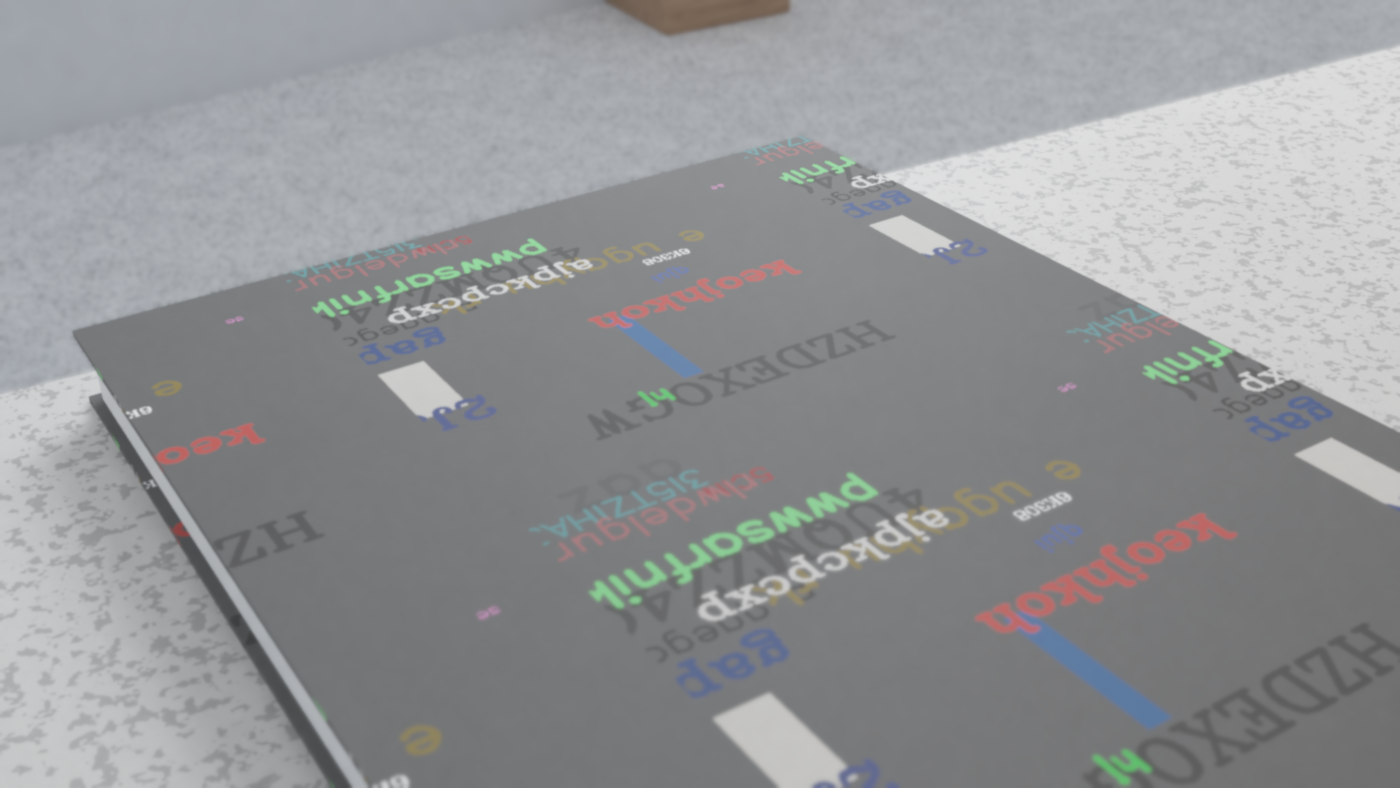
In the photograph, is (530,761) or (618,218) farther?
(618,218)

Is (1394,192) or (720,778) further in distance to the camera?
(1394,192)

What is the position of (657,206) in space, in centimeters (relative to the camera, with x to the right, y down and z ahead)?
(-0.6, -2.9, 24.6)

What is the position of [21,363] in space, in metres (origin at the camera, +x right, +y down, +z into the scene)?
(-0.756, -0.034, 1.800)

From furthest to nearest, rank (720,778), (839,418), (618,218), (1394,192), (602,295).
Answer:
1. (1394,192)
2. (618,218)
3. (602,295)
4. (839,418)
5. (720,778)

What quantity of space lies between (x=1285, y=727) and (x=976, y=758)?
2.8 cm

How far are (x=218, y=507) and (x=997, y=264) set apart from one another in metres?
0.110

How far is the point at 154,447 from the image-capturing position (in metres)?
0.189

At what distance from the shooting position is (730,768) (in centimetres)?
14.0

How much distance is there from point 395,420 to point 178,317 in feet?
0.147

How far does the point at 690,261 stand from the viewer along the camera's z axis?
229mm

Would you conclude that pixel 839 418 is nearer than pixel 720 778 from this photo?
No

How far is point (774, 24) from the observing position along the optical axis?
2798 mm

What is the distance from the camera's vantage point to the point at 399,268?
23.0 cm

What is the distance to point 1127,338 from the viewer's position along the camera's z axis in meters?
0.206

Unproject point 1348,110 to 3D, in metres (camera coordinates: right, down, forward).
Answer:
(0.122, -0.053, 0.304)

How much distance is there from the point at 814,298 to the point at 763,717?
3.31 inches

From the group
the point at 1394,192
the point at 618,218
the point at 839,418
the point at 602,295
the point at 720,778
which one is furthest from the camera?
the point at 1394,192

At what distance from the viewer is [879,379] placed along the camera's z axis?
19.8 cm

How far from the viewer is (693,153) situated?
7.504ft

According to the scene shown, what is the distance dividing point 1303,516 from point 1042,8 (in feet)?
9.192

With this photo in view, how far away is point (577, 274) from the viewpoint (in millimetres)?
227

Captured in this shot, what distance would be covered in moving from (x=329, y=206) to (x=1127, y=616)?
6.863 ft
